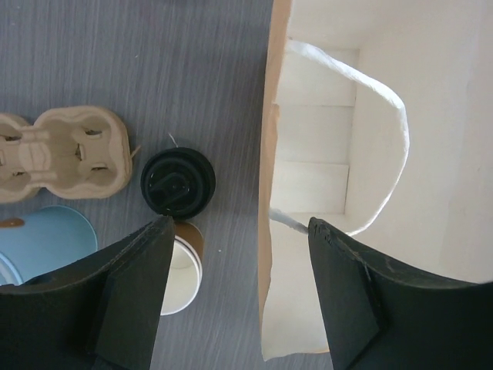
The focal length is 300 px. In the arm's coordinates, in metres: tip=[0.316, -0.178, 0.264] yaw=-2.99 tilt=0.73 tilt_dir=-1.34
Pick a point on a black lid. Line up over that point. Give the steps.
Black lid: pixel (179, 177)
Spot straight below the gripper: (255, 172)
Error right in the image ≈ -0.089 m
Error up in the image ≈ -0.003 m
Image right, in the arm's axes = (cos(yaw), sin(yaw)) = (cos(-2.99), sin(-2.99)) = (-0.989, -0.151)
Image up, in the arm's axes = (-sin(yaw), cos(yaw)) = (0.151, -0.989)
Move = error right × image right + error up × image up = -0.089 × (-0.989, -0.151) + (-0.003) × (0.151, -0.989) = (0.088, 0.016) m
Target = tip + move = (0.316, -0.178) + (0.088, 0.016) = (0.404, -0.162) m
Length of the move = √(0.088² + 0.016²) = 0.089 m
Lined up already (within 0.02 m)? 0.089 ≥ 0.02, so no
